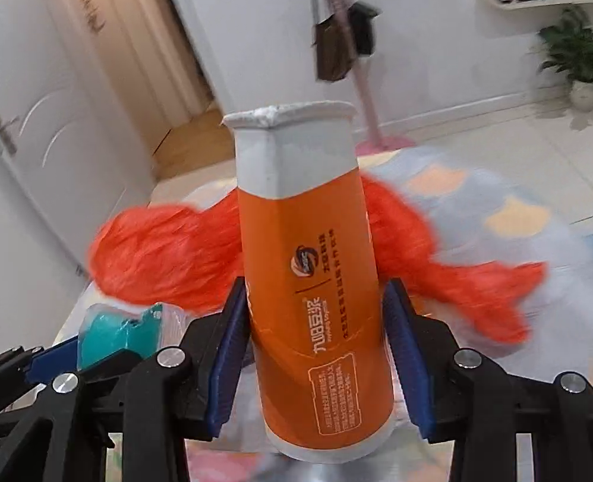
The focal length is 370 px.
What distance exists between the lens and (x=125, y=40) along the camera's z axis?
2712 mm

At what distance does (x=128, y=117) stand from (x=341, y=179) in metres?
2.726

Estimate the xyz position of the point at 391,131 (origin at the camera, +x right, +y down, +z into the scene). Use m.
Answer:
(0.507, -0.582, 1.842)

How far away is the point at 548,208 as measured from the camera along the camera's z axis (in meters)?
0.271

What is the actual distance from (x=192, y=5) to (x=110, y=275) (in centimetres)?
171.5

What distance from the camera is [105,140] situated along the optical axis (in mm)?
2023

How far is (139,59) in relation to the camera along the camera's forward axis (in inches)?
113.73

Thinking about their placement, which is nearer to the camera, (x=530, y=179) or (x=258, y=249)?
(x=258, y=249)

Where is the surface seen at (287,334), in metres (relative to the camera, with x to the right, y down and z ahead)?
(-0.003, 0.027, 0.101)

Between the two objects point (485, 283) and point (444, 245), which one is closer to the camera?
point (485, 283)

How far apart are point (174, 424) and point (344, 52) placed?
1.499 meters

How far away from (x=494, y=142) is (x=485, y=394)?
1784mm

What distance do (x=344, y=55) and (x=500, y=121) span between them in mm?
933

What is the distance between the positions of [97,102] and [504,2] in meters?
2.408

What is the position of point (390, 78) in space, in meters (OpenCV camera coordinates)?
(0.468, -0.809, 1.664)

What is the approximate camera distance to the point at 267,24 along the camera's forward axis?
1517mm

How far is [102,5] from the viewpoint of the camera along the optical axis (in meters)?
2.338

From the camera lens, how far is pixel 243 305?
109 millimetres

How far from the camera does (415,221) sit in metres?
0.252

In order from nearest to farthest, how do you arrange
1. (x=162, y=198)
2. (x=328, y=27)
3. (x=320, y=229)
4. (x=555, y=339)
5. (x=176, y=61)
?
(x=320, y=229), (x=555, y=339), (x=328, y=27), (x=162, y=198), (x=176, y=61)

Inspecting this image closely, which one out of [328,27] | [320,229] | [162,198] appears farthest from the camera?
[162,198]

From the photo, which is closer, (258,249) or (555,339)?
(258,249)

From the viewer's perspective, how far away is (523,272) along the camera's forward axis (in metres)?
0.223
